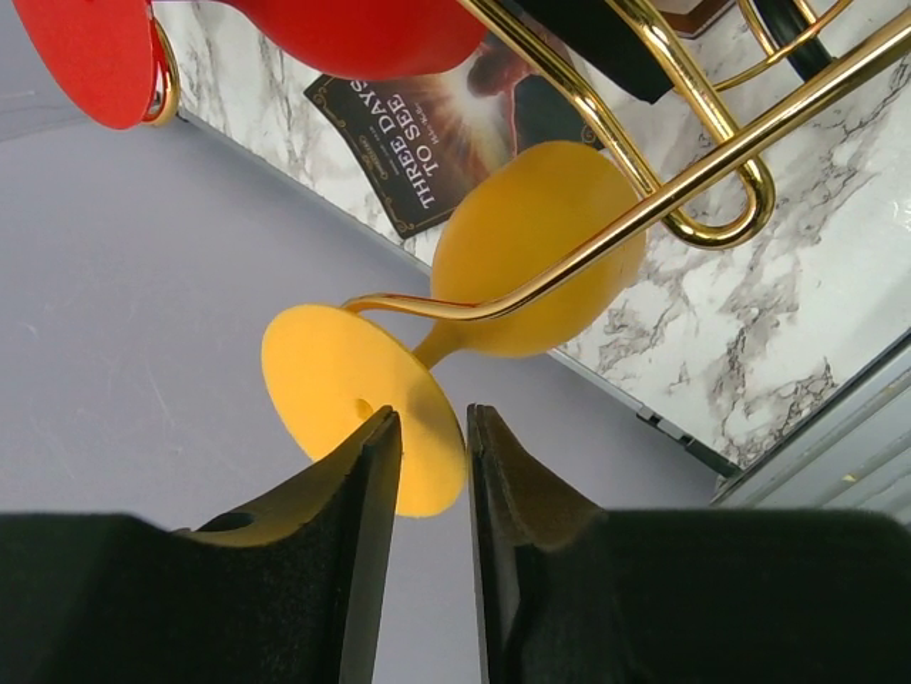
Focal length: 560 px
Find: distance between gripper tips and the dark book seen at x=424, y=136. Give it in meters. That's about 0.33m.
